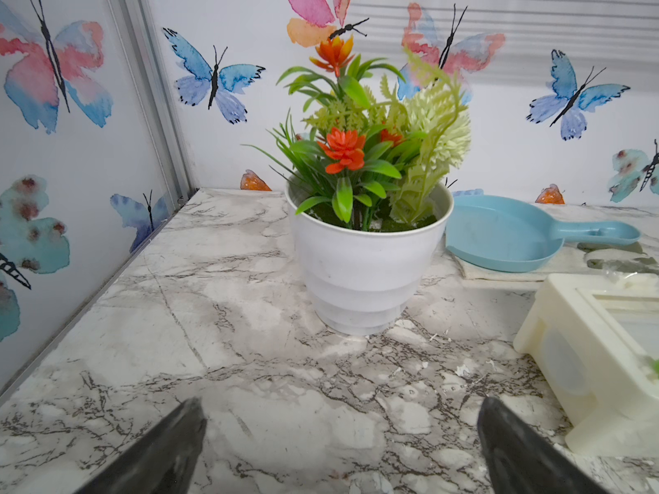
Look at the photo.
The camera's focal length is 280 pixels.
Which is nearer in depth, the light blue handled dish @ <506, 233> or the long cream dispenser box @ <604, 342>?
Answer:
long cream dispenser box
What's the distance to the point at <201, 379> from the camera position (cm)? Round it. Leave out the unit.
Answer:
21
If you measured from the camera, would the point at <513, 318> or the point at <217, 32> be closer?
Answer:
point at <513, 318>
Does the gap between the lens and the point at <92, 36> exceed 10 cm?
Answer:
yes
